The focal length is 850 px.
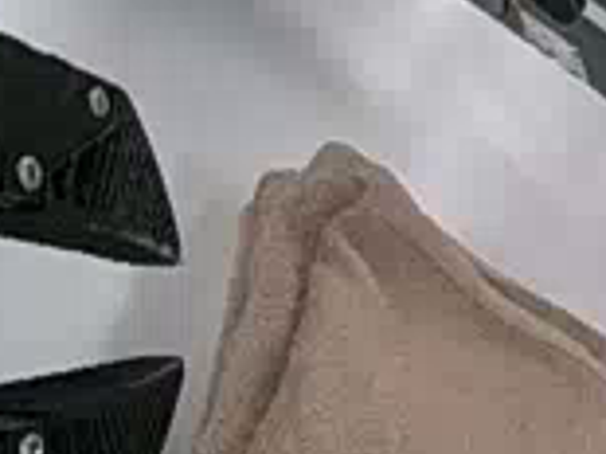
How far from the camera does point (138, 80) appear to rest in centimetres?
45.1

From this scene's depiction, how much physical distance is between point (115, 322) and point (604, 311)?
1.095 feet

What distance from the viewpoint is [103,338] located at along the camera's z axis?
32.0 centimetres

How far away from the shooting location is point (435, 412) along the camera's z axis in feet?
0.96

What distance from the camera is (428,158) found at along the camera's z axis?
558mm

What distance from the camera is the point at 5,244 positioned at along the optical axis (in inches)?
12.96

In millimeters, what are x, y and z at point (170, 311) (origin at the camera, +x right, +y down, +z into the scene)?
(-50, 33, 345)

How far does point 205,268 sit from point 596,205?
1.298 feet

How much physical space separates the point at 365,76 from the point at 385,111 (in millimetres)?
37

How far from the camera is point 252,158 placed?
45.2 centimetres

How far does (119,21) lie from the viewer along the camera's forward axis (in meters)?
0.48

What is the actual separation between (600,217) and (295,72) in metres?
0.27

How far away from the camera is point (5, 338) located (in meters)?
0.30

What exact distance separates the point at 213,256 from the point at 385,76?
278mm

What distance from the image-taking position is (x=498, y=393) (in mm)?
319

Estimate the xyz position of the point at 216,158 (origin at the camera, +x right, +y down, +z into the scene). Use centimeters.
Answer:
(-4.0, -3.3, 43.8)

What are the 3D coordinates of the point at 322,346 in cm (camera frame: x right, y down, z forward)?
(0.7, 4.0, 28.6)
